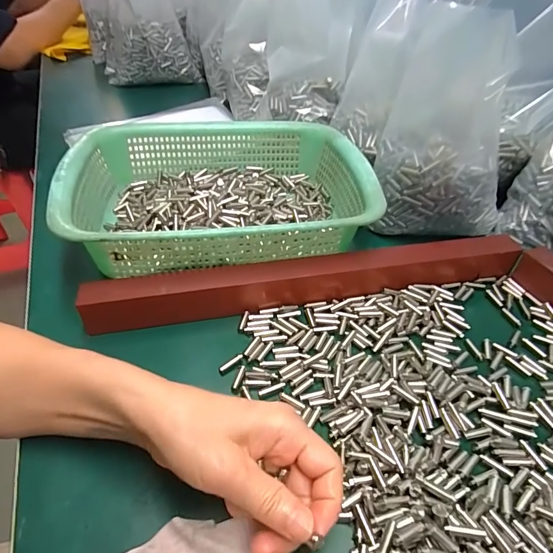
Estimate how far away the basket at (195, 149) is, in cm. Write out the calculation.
Opposite edges: (47, 213), (376, 174)
Actual size: about 35.3 cm
Size in the image = sqrt((376 - 47)^2 + (213 - 174)^2) = 331 px
Focal length: about 390 px
Distance from the camera = focal length * actual size / size in the image = 390 * 35.3 / 331 = 41.6 cm
